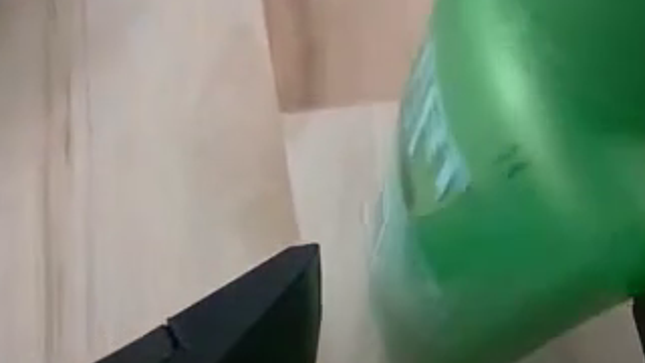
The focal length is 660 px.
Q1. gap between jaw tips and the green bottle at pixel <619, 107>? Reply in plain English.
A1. 63 mm in a straight line.

